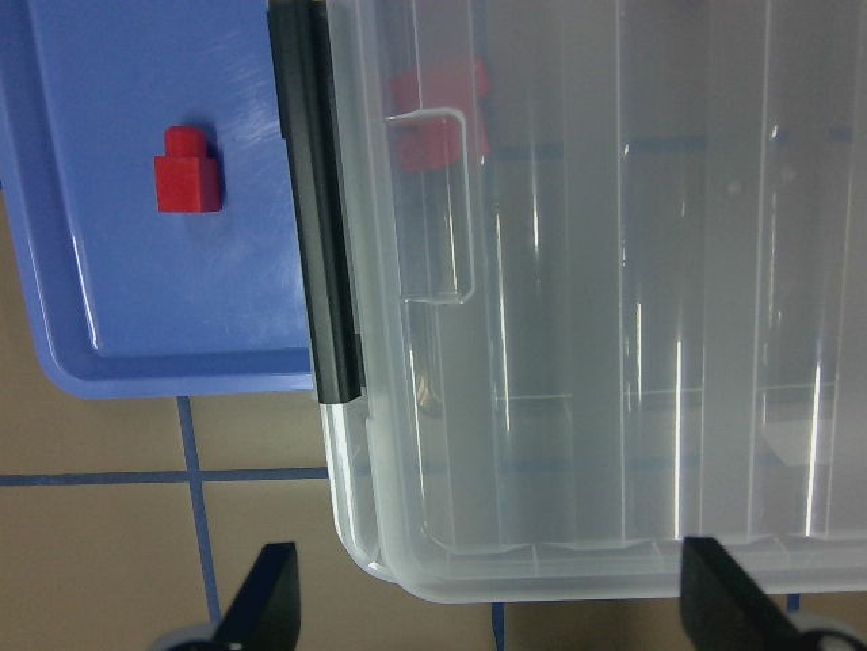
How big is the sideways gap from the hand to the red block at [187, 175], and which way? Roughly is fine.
Left 18 cm.
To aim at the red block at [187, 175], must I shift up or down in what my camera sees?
Up.
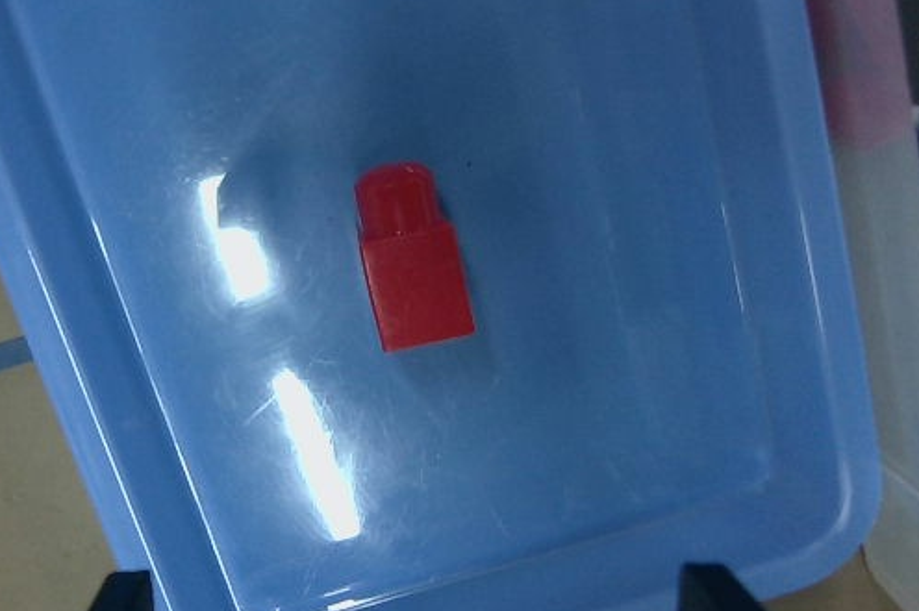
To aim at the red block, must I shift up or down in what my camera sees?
Up.
